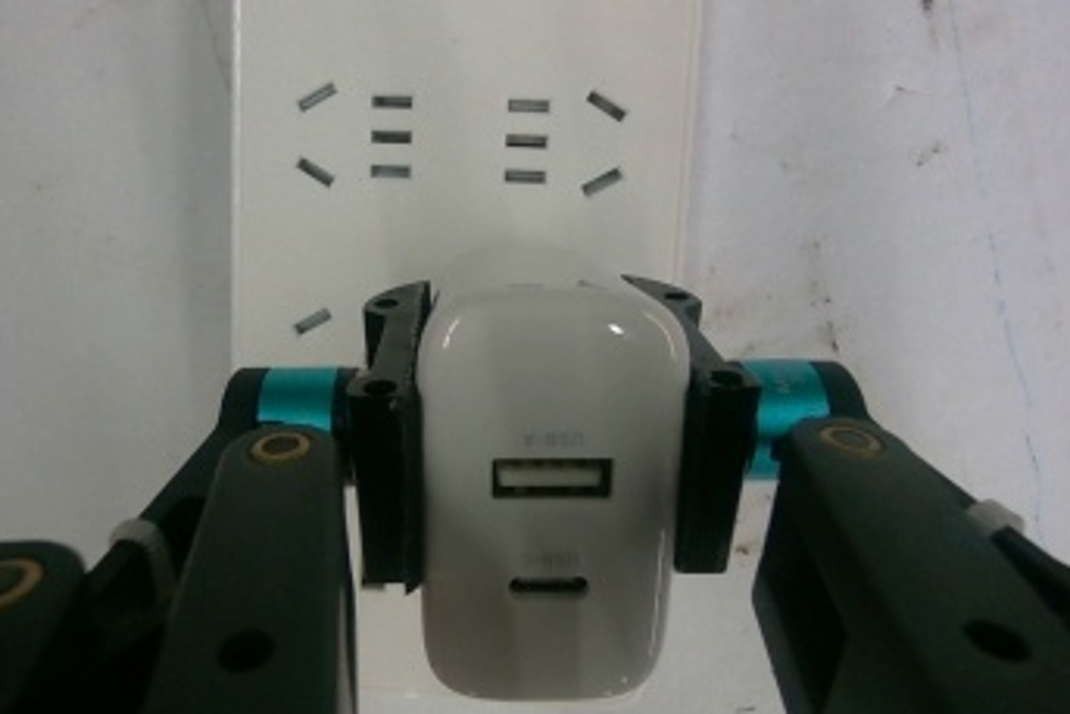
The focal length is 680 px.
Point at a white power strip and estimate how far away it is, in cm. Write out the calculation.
Pixel: (460, 126)
Opposite edges: (235, 183), (687, 183)
Apparent span = 687 - 235 = 452 px
True span: about 8.5 cm
Distance = focal length * true span / apparent span = 680 * 8.5 / 452 = 12.8 cm
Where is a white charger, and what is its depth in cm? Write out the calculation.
Pixel: (556, 360)
Opposite edges: (425, 477), (678, 477)
Apparent span = 678 - 425 = 253 px
True span: about 3.3 cm
Distance = focal length * true span / apparent span = 680 * 3.3 / 253 = 8.9 cm
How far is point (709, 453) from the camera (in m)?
0.09
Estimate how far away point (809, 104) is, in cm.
14.8
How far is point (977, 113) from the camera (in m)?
0.15
